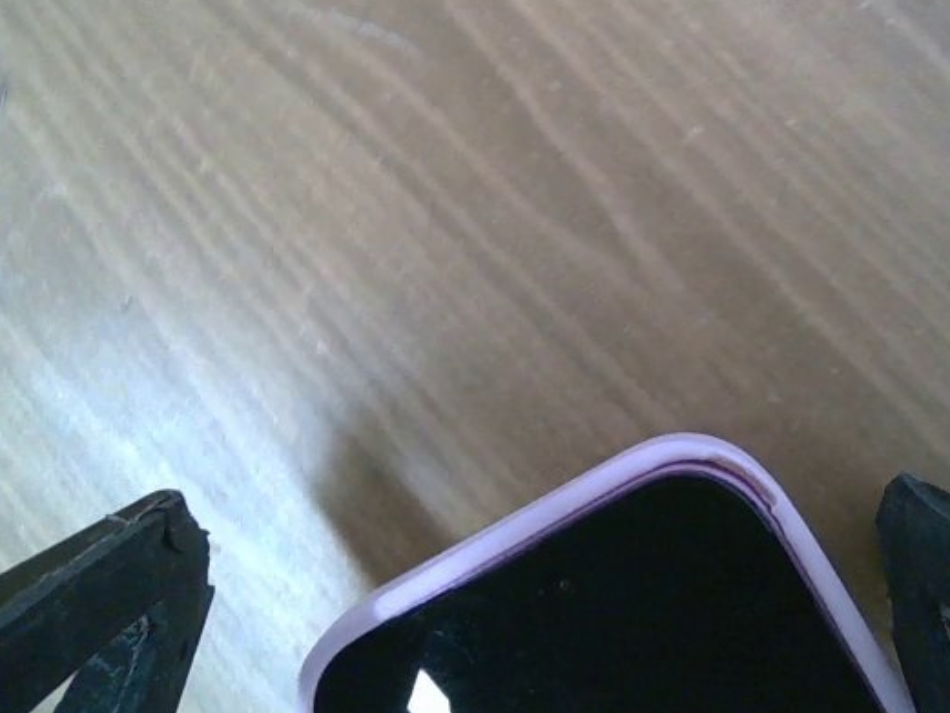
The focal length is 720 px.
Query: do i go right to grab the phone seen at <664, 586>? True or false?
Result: True.
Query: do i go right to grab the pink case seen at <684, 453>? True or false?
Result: True.
